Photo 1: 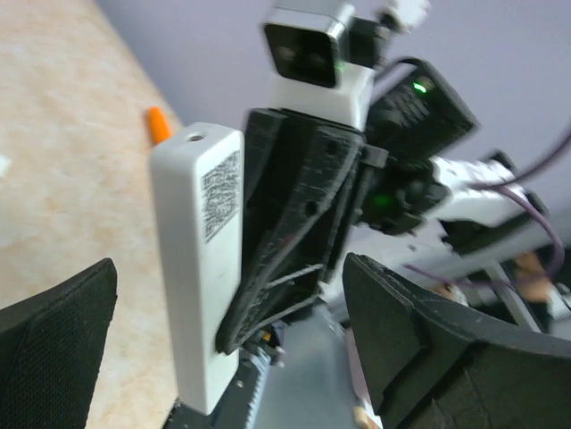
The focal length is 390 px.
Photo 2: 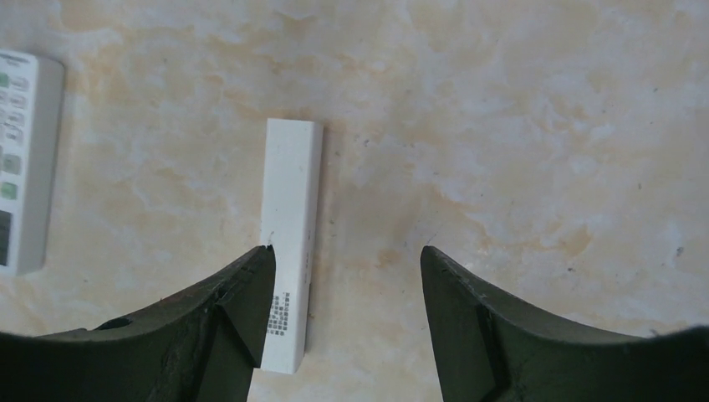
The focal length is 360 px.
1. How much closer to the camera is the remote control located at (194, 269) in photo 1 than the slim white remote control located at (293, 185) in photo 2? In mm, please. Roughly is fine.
61 mm
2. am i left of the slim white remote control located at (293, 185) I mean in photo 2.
no
